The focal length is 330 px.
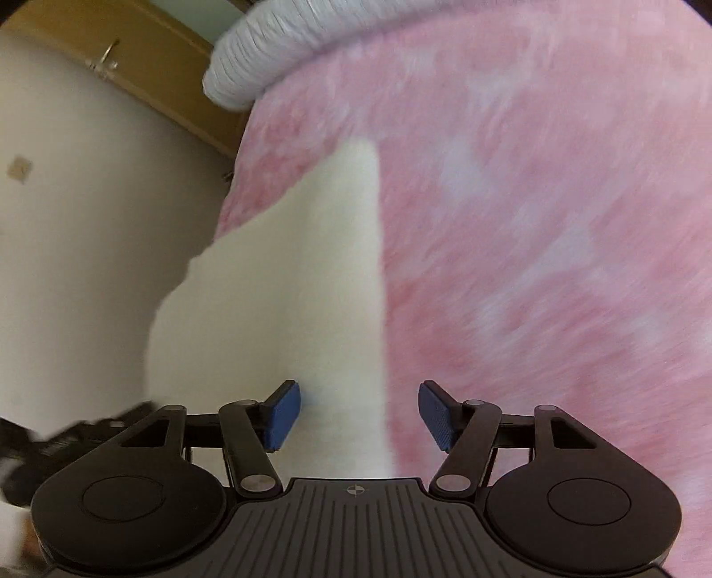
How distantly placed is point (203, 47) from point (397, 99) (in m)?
1.621

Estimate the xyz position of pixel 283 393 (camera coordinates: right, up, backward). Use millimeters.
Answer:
(-26, -31, -116)

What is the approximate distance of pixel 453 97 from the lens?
275 millimetres

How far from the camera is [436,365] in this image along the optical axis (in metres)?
0.221

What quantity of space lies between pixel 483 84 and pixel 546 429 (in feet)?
1.098

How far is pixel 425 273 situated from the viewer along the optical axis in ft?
0.806

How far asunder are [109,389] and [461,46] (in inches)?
48.31

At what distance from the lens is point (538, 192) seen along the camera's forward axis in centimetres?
21.3

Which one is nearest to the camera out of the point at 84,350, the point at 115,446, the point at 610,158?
the point at 115,446

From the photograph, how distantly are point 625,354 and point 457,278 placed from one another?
0.133m

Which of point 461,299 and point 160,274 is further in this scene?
point 160,274

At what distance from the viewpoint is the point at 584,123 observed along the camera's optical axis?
198 mm

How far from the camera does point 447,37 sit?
0.987ft

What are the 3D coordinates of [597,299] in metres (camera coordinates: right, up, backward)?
(0.161, 0.007, -0.174)

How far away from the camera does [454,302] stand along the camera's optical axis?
0.228 meters

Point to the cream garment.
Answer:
(302, 276)

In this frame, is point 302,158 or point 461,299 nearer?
point 461,299

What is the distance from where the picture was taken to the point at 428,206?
0.855 ft
